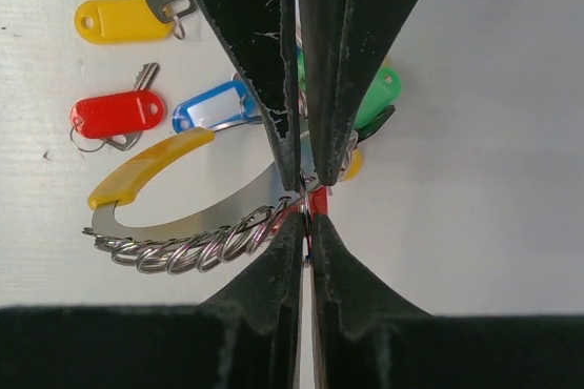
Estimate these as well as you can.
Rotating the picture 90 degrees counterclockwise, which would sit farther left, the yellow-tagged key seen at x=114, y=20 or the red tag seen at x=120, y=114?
the yellow-tagged key
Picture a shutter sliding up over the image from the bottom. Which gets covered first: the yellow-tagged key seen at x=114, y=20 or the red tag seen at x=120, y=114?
the red tag
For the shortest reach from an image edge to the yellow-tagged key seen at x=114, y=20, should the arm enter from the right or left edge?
left
